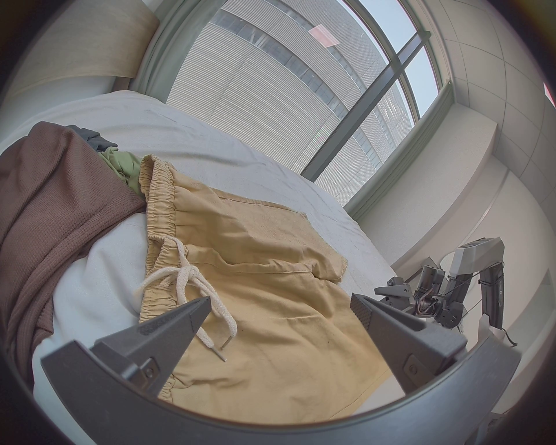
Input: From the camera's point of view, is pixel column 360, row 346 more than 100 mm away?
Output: Yes
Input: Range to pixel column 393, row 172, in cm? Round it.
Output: It's roughly 150 cm from the lens.
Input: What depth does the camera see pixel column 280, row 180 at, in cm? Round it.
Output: 70 cm.
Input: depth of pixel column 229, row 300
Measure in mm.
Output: It's roughly 155 mm from the lens.
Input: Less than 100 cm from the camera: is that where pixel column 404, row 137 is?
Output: No
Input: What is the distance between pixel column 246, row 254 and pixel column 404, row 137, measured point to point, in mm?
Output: Best guess: 2142 mm.
